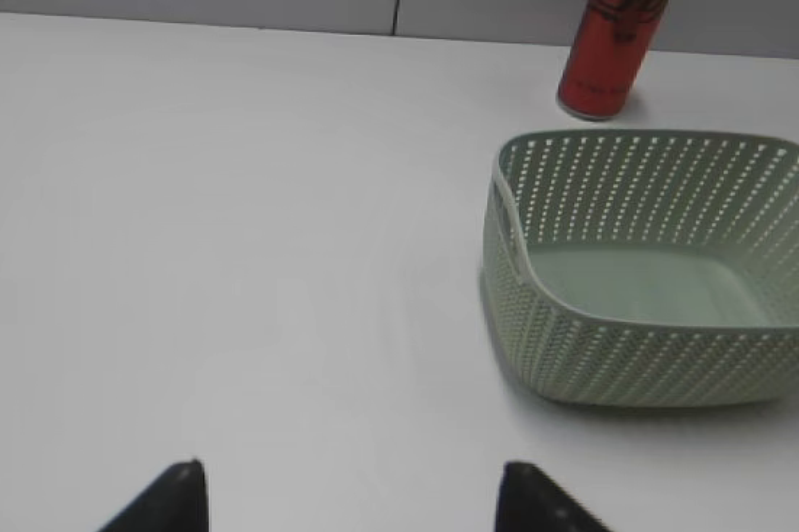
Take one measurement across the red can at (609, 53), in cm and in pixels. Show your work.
Real size ≈ 5.4 cm
Edges: (574, 42), (640, 64)
Size in pixels = √((640 - 574)² + (64 - 42)²) = 70 px
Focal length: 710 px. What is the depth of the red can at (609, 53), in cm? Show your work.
Depth = focal length · real size / size in pixels = 710 · 5.4 / 70 = 54.8 cm
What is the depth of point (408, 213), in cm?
51.1
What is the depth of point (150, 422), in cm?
38.9
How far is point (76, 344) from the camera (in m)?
0.42
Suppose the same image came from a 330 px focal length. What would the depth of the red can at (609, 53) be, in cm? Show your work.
Depth = focal length · real size / size in pixels = 330 · 5.4 / 70 = 25.5 cm
